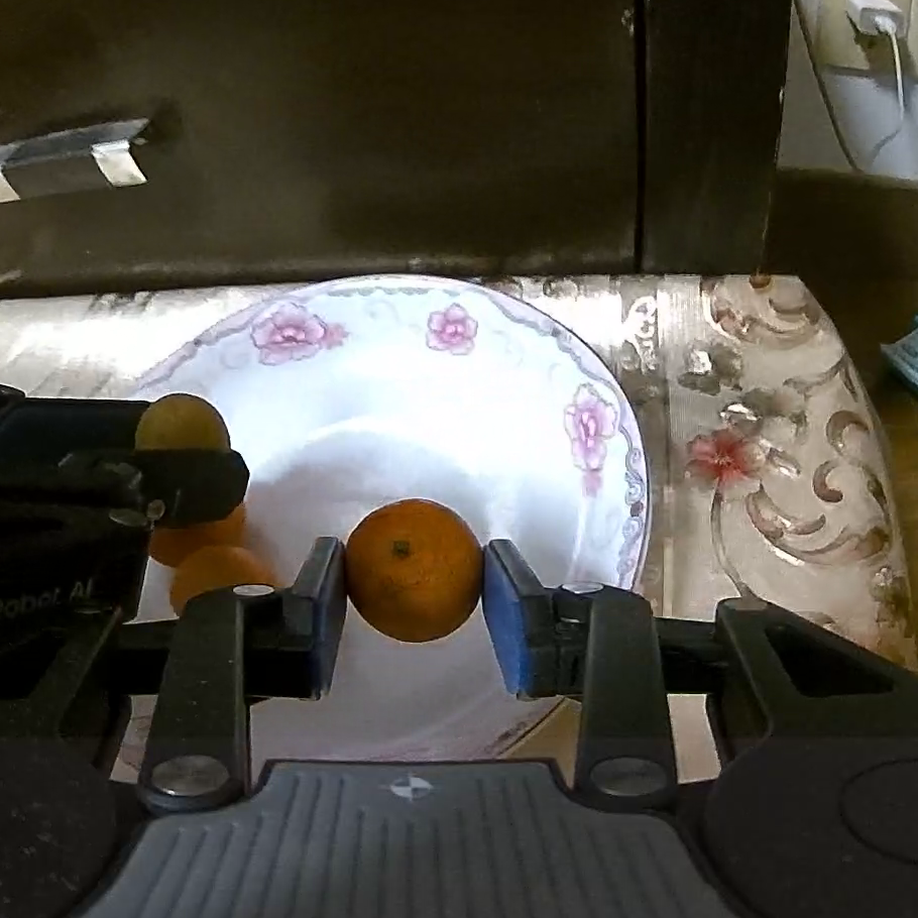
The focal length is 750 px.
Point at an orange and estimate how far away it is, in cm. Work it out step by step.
Position in the image: (414, 568)
Opposite edges: (413, 499), (413, 642)
Span in the image = 642 − 499 = 143 px
Physical span ≈ 2.7 cm
Depth = focal length × physical span / span in the image = 750 × 2.7 / 143 = 14.2 cm
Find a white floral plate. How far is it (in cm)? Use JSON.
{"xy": [358, 394], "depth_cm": 26.1}
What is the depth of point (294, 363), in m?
0.270
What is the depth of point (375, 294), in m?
0.263
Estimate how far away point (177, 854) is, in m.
0.046
